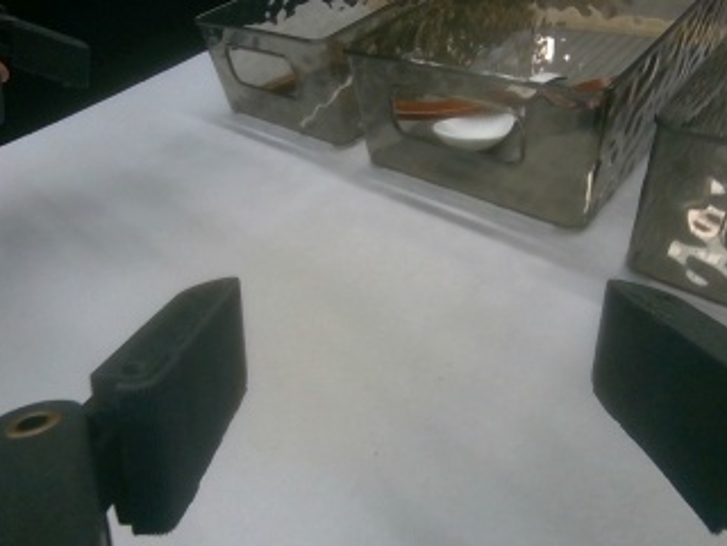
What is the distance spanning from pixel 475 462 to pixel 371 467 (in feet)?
0.13

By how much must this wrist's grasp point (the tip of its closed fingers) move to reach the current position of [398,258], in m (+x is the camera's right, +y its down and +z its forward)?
(0.008, -0.014, 0.151)

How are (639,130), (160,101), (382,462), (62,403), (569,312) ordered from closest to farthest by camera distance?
1. (62,403)
2. (382,462)
3. (569,312)
4. (639,130)
5. (160,101)

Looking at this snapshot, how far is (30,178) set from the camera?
0.41m

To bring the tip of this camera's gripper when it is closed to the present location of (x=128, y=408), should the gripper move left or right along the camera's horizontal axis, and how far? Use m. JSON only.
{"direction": "left", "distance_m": 0.041}

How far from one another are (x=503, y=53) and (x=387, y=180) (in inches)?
7.39

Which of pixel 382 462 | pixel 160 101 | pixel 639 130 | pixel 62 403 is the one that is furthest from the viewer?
pixel 160 101

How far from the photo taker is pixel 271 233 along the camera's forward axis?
299 mm

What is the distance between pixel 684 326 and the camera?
0.250 ft

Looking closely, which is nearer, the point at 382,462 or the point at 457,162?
the point at 382,462

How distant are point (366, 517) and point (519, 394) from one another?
0.07 metres

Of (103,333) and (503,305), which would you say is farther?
(103,333)

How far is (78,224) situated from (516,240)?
29.1 centimetres

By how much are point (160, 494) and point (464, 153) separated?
0.770 ft

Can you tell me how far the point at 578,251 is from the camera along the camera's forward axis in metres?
0.24

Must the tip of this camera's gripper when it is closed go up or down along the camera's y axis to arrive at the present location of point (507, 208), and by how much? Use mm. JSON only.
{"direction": "up", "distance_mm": 42}

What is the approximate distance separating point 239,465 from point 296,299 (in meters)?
0.09

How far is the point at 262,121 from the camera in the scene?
40.8 centimetres

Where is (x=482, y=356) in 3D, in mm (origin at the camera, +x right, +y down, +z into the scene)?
(51, 35, 210)

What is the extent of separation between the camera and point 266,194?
0.33 metres

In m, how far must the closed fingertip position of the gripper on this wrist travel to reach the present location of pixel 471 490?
0.10

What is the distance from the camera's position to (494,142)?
0.25 meters

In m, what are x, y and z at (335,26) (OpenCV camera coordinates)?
(-0.028, -0.244, 0.488)

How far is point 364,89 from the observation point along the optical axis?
28.8 cm

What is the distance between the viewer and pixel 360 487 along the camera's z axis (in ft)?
0.59

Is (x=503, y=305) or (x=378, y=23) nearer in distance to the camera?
(x=503, y=305)

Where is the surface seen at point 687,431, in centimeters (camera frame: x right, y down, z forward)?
(4.9, 2.4, 7.3)
